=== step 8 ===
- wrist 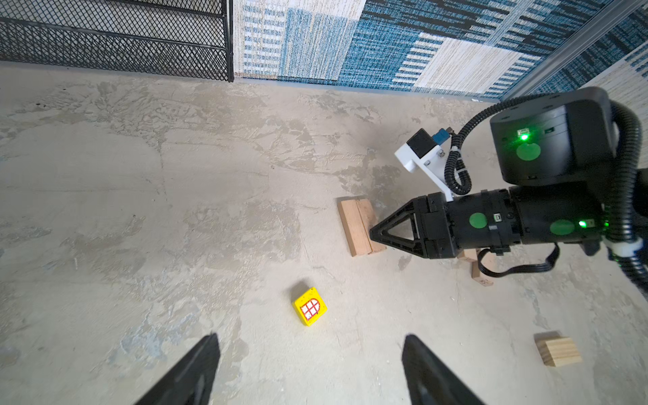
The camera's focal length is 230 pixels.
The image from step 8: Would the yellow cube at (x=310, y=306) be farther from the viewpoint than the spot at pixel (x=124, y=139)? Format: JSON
{"result": false}
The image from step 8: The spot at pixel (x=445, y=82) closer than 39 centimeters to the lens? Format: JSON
{"result": false}
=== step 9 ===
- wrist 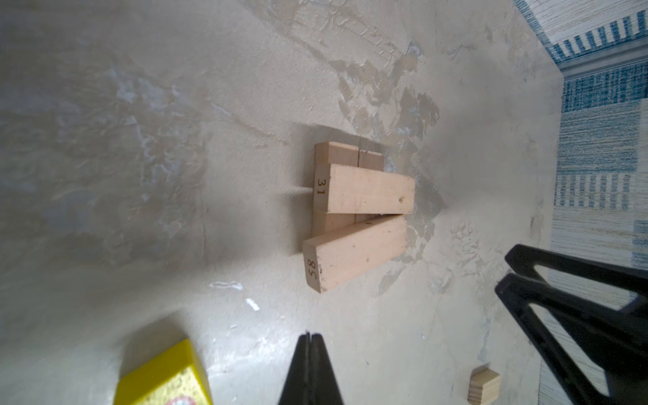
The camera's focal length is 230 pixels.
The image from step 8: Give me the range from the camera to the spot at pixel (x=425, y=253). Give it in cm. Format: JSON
{"result_cm": 25.2}
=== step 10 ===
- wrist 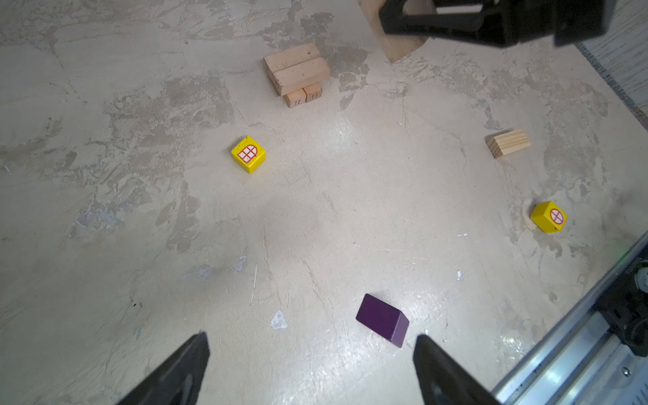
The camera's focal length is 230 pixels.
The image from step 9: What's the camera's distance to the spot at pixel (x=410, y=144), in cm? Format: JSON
{"result_cm": 20.1}
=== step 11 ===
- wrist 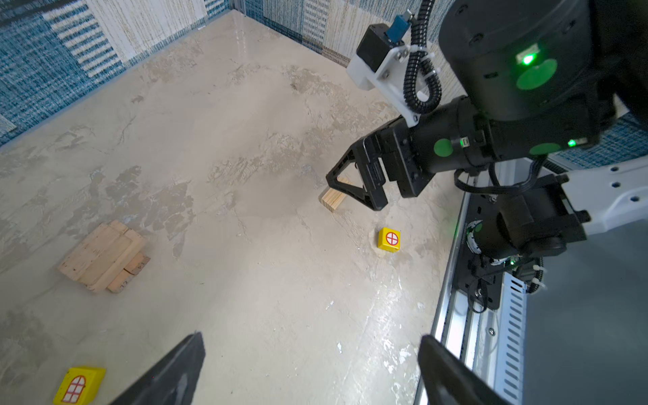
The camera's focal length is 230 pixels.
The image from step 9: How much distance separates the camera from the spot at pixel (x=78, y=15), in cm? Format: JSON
{"result_cm": 8.7}
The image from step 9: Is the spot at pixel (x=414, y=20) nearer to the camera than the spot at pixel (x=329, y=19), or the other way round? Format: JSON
{"result": "spot at pixel (x=329, y=19)"}
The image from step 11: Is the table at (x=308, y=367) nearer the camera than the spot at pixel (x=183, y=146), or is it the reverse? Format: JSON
{"result": "table at (x=308, y=367)"}
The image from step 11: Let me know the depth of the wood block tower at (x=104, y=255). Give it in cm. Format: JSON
{"result_cm": 26.8}
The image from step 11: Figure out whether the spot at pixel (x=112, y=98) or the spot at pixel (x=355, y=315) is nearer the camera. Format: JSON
{"result": "spot at pixel (x=355, y=315)"}
